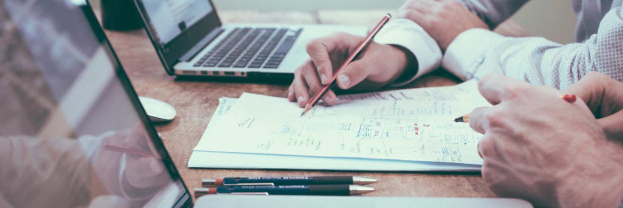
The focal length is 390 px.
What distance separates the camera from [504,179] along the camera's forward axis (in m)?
0.39

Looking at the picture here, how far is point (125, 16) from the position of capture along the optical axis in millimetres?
1061

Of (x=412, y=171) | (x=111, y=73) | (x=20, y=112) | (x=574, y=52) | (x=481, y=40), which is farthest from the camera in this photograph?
(x=481, y=40)

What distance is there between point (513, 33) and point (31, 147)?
107 centimetres

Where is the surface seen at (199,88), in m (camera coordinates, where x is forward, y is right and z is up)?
(0.71, -0.21, 0.03)

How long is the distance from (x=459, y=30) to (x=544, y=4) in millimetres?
997

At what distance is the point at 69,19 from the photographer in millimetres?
282

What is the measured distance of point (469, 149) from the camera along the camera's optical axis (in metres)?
0.48

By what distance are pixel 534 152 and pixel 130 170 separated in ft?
1.22

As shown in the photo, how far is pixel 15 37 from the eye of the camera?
0.81 feet

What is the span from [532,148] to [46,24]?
42 centimetres

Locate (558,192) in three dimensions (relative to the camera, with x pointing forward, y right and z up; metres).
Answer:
(0.36, 0.23, -0.08)

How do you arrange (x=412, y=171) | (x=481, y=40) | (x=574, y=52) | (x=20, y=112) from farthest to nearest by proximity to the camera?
(x=481, y=40)
(x=574, y=52)
(x=412, y=171)
(x=20, y=112)

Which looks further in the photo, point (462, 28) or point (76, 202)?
point (462, 28)

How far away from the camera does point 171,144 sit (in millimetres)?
525

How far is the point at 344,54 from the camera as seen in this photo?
70 cm

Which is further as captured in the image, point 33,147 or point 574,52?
point 574,52

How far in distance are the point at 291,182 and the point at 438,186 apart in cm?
16

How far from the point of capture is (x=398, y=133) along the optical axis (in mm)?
516

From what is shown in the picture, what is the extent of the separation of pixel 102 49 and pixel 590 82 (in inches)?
19.3

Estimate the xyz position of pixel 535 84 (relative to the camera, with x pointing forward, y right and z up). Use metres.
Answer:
(0.61, 0.36, 0.03)

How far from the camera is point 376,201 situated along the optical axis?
355mm

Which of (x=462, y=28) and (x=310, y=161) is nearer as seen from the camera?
(x=310, y=161)
